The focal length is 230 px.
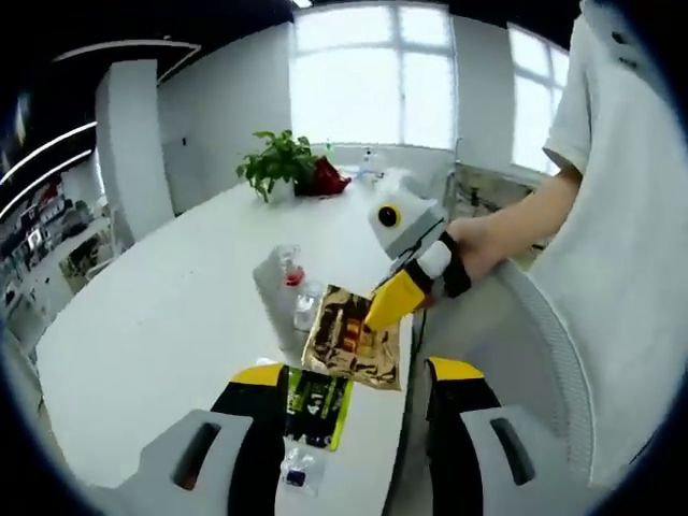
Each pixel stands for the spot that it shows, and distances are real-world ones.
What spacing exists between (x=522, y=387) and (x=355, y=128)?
2436 mm

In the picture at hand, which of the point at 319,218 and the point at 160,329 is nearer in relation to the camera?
the point at 160,329

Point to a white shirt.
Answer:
(624, 247)

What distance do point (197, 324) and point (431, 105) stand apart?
2458 mm

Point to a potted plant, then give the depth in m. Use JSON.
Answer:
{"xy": [282, 161], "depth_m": 0.882}

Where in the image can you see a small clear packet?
[299,470]

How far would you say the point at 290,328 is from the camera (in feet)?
0.998

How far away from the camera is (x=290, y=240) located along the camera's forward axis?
699 millimetres

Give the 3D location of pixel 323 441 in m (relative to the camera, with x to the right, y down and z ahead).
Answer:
(-0.034, 0.240, 0.225)

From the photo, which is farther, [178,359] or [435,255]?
[178,359]

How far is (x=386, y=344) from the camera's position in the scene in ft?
0.468

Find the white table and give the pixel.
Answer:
(151, 323)

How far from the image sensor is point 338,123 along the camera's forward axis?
2084 millimetres

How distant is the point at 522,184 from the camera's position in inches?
65.74

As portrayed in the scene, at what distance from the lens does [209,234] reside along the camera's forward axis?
29.80 inches

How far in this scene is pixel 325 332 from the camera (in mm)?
136

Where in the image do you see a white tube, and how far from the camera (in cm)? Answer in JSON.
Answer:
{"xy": [305, 310], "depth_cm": 28.2}

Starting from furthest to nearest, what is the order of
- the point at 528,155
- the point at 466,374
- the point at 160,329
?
the point at 528,155 → the point at 160,329 → the point at 466,374

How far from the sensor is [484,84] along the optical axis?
1.460m

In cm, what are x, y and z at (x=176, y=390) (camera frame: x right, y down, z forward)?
(-29.2, 22.6, 25.2)

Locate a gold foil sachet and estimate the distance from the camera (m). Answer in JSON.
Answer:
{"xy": [353, 342], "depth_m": 0.137}

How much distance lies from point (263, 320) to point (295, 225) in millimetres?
454

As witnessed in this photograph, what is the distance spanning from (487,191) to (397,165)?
37.71 inches
